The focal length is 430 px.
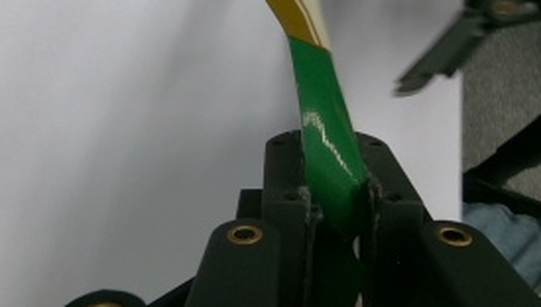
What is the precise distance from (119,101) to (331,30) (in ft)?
0.461

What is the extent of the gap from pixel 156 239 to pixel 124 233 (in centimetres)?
1.5

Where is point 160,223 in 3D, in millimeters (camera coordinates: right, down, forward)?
(-56, 35, 220)

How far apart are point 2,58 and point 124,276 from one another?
0.131 m

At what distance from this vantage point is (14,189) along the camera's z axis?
209mm

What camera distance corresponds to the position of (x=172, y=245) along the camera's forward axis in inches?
8.58

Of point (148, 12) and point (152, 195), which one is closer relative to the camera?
point (152, 195)

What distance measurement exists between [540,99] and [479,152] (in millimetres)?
282

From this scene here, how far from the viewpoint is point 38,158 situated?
0.706ft

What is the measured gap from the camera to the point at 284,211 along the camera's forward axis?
78 mm

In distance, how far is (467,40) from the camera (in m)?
0.160

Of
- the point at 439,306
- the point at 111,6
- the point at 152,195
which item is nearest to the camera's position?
the point at 439,306

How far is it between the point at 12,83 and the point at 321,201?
20.4 cm

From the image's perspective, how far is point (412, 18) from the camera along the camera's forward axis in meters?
0.297

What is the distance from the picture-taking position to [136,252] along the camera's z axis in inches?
8.39

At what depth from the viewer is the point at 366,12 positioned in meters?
0.290

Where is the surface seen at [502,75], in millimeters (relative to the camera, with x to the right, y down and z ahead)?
(635, -212, 1134)

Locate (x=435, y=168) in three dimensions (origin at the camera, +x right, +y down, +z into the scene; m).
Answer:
(0.104, 0.009, 0.265)

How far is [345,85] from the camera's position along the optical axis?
0.268 m

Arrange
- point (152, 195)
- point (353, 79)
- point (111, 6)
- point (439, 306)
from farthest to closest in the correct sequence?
point (353, 79), point (111, 6), point (152, 195), point (439, 306)

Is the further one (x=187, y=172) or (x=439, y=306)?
(x=187, y=172)

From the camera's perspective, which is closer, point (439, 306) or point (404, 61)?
point (439, 306)

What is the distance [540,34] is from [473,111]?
1.266 ft
